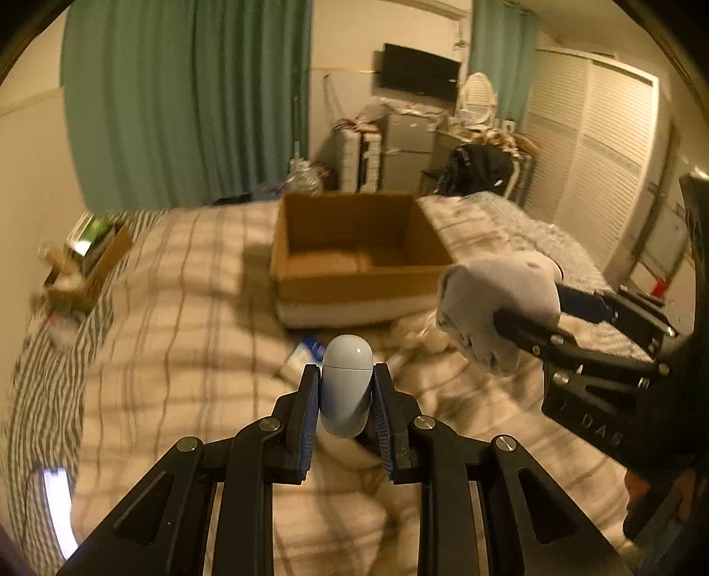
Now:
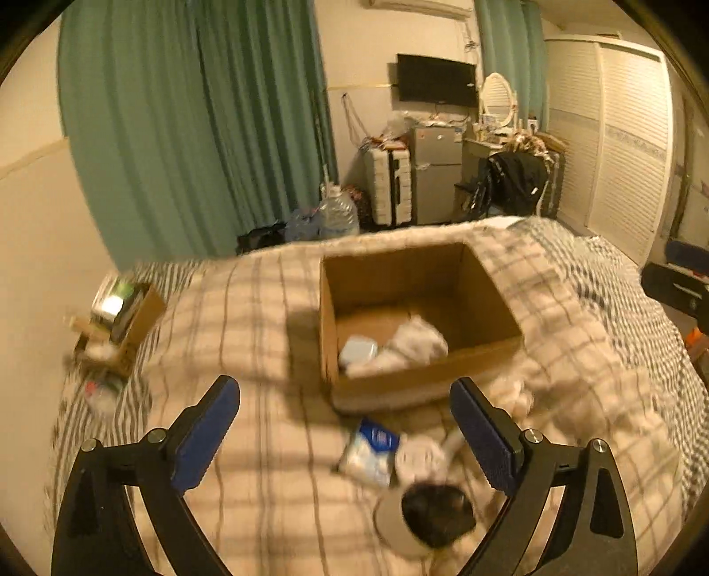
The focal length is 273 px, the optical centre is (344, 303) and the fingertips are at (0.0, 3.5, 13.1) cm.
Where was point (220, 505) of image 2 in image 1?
[164, 401]
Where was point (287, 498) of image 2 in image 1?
[229, 393]
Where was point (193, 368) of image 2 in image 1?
[156, 282]
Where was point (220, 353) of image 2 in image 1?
[181, 270]
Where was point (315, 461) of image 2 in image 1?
[257, 363]
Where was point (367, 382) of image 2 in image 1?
[310, 286]
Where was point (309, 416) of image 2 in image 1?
[256, 326]
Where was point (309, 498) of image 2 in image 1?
[249, 395]
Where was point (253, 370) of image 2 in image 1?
[209, 284]
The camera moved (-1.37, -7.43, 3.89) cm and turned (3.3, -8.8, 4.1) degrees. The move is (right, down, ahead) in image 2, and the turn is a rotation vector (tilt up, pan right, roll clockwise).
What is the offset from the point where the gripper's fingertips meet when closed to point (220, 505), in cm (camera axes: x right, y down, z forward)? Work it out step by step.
Same point in image 1: (164, 401)
Lens distortion: too large to triangulate
Depth ≈ 18.9 cm
Right of the camera ≈ -12.0 cm
Down from the camera ≈ 19.5 cm
From the fingertips = (right, down, depth) - fingertips = (-12.0, 19.5, 18.9) - (0.0, 3.5, 13.1) = (-12.0, 16.0, 5.8) cm
Between the fingers? no
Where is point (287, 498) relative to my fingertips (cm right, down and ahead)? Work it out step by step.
Same point in image 1: (229, 393)
Lens distortion: too large to triangulate
Depth ≈ 20.2 cm
Right of the camera ≈ -5.3 cm
Down from the camera ≈ 18.1 cm
From the fingertips = (right, down, depth) - fingertips = (-5.3, 18.1, 20.2) - (0.0, 3.5, 13.1) = (-5.3, 14.6, 7.1) cm
Between the fingers? no
